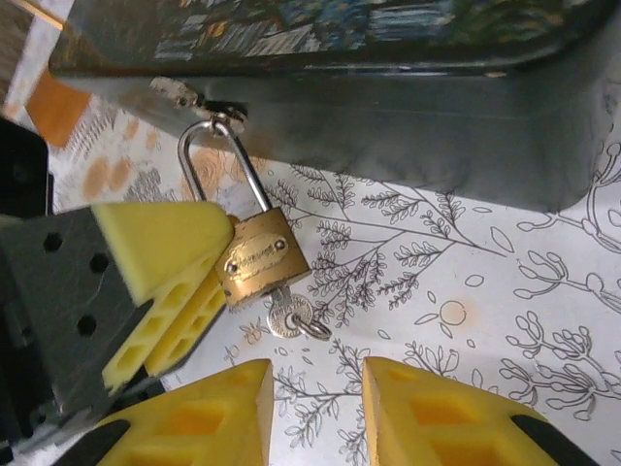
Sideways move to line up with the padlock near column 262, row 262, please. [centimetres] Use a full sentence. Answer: Relative to the jaws, the side-to-side position of the padlock near column 262, row 262 is 1.8 centimetres left.
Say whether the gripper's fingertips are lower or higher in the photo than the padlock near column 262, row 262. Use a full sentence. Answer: In the photo, the gripper's fingertips appear lower than the padlock near column 262, row 262.
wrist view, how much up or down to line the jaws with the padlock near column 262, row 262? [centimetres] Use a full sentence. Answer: In gripper coordinates, the vertical delta from the gripper's pointing axis to the padlock near column 262, row 262 is 1.0 centimetres up.
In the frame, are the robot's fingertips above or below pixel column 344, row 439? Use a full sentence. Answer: In the frame, the robot's fingertips are above pixel column 344, row 439.
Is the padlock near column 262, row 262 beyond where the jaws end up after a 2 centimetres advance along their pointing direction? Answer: yes
